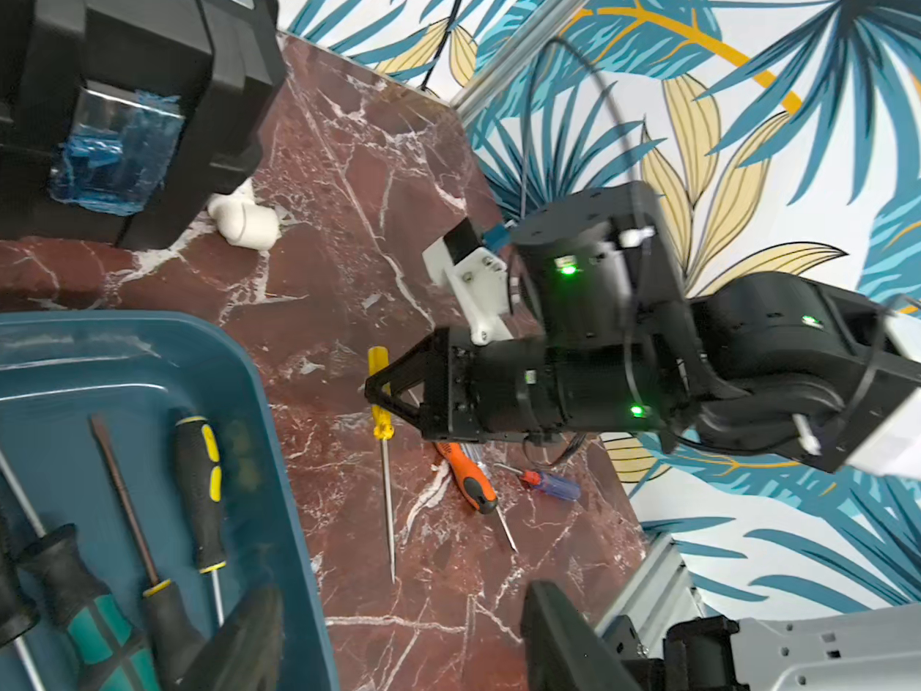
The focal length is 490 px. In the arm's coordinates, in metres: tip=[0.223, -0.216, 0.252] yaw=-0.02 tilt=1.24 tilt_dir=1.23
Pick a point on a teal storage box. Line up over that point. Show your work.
Teal storage box: pixel (64, 335)
Going straight down, the gripper lands at: (86, 669)
Gap right in the picture ≈ -0.061 m
Gap up in the picture ≈ 0.129 m
Picture right, in the arm's axes = (cos(yaw), sin(yaw)) = (cos(-0.02), sin(-0.02)) = (1.000, -0.020)
Picture up, in the arm's axes = (-sin(yaw), cos(yaw)) = (0.020, 1.000)
Move = gap right * picture right + gap up * picture up = -0.061 * (1.000, -0.020) + 0.129 * (0.020, 1.000) = (-0.058, 0.130) m
Target = tip + move = (0.223, -0.216) + (-0.058, 0.130) = (0.165, -0.086) m
Length of the move = sqrt((-0.058)^2 + 0.130^2) = 0.142 m
Lined up already (within 0.02 m)? 0.142 >= 0.02, so no
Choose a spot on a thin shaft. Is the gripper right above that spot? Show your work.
Thin shaft: pixel (387, 503)
Going straight down, the gripper lands at: (86, 669)
Gap right in the picture ≈ 0.194 m
Gap up in the picture ≈ 0.115 m
Picture right, in the arm's axes = (cos(yaw), sin(yaw)) = (cos(-0.02), sin(-0.02)) = (1.000, -0.020)
Picture up, in the arm's axes = (-sin(yaw), cos(yaw)) = (0.020, 1.000)
Move = gap right * picture right + gap up * picture up = 0.194 * (1.000, -0.020) + 0.115 * (0.020, 1.000) = (0.196, 0.111) m
Target = tip + move = (0.223, -0.216) + (0.196, 0.111) = (0.419, -0.105) m
Length of the move = sqrt(0.196^2 + 0.111^2) = 0.225 m
Lined up (within 0.02 m)? 0.225 >= 0.02, so no
